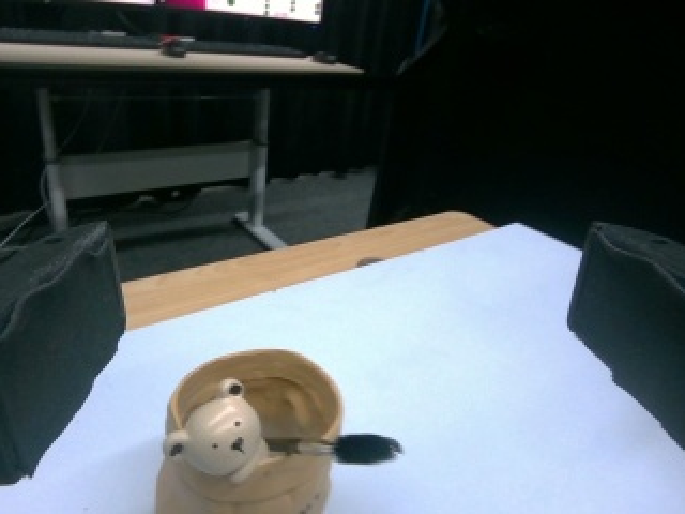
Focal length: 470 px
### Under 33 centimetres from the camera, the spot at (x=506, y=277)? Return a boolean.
false

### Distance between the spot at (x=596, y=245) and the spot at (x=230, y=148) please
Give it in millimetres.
1804 millimetres

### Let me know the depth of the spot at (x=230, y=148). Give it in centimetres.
177.2 centimetres

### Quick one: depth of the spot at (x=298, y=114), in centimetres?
234.1 centimetres

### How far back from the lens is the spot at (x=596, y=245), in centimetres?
8.3 centimetres

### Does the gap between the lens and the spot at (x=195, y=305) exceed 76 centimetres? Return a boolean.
false

